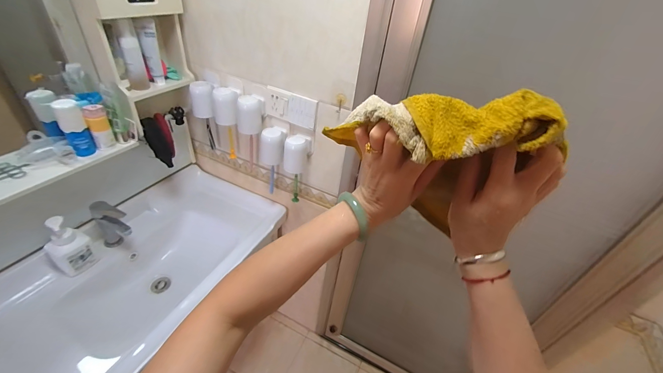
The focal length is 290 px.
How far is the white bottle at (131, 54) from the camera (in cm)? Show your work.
Endpoints: (120, 19), (142, 90)
True size ≈ 20.2 cm
Size in pixels = √((142 - 120)² + (90 - 19)²) = 74 px
Distance from the camera = focal length · true size / size in pixels = 290 · 20.2 / 74 = 79.2 cm
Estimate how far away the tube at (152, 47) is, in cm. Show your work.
Endpoints: (144, 18), (159, 85)
True size ≈ 19.8 cm
Size in pixels = √((159 - 144)² + (85 - 18)²) = 69 px
Distance from the camera = focal length · true size / size in pixels = 290 · 19.8 / 69 = 83.2 cm
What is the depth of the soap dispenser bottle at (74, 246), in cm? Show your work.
Endpoints: (47, 219), (87, 269)
True size ≈ 17.5 cm
Size in pixels = √((87 - 47)² + (269 - 219)²) = 64 px
Distance from the camera = focal length · true size / size in pixels = 290 · 17.5 / 64 = 79.3 cm
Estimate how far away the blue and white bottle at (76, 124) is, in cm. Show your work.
Endpoints: (61, 98), (86, 156)
True size ≈ 16.2 cm
Size in pixels = √((86 - 61)² + (156 - 98)²) = 63 px
Distance from the camera = focal length · true size / size in pixels = 290 · 16.2 / 63 = 74.6 cm
